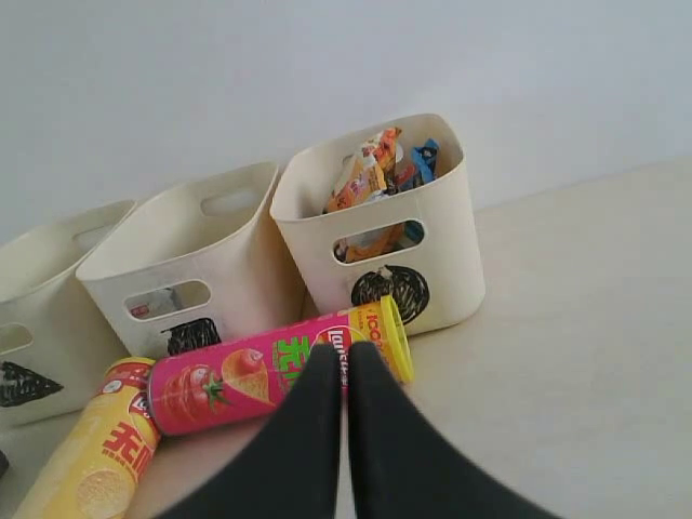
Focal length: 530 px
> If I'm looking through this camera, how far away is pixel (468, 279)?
Depth: 472mm.
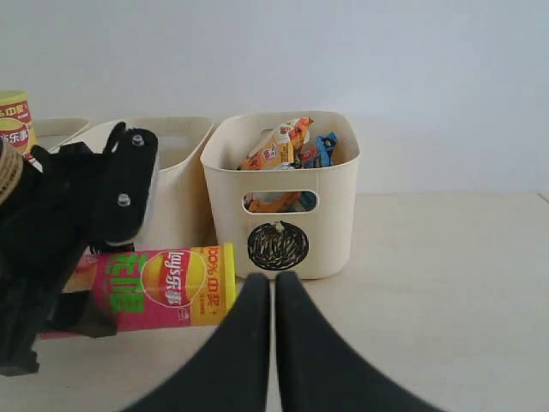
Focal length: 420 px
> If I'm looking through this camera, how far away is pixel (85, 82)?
Depth: 642mm.
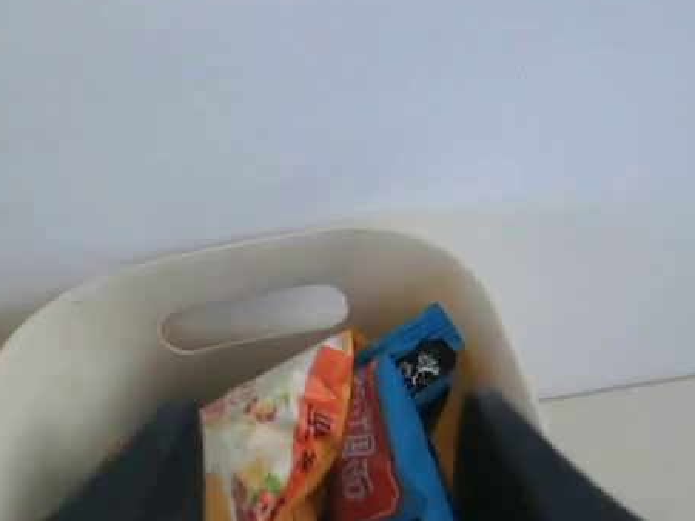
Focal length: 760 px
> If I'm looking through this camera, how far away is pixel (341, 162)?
Depth: 248mm.
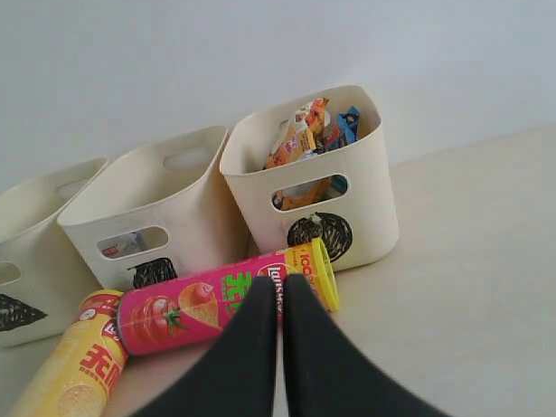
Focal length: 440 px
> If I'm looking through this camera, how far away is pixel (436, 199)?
Depth: 555mm.
